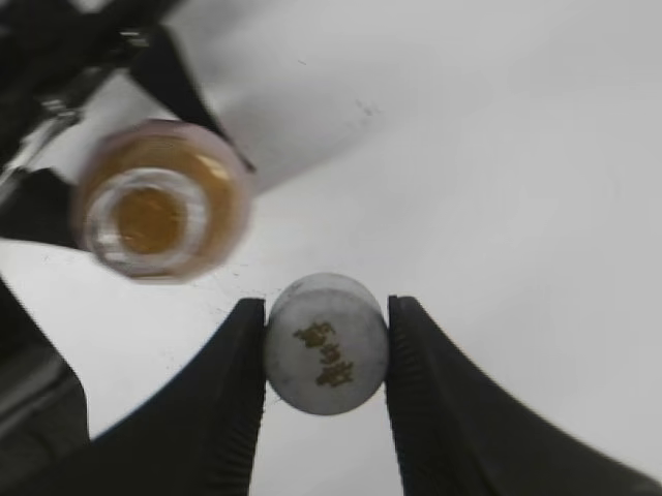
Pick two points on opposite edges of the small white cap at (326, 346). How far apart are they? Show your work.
Actual size ≈ 3.2 cm
Endpoints: (326, 273), (326, 415)
Size in the image = 415 − 273 = 142 px
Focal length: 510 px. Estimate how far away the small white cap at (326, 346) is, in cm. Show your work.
Distance = focal length × actual size / size in the image = 510 × 3.2 / 142 = 11.5 cm
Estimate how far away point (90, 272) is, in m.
0.337
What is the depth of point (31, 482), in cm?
5.8
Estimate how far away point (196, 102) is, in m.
0.248
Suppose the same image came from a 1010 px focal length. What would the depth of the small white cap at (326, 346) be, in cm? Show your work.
Distance = focal length × actual size / size in the image = 1010 × 3.2 / 142 = 22.8 cm
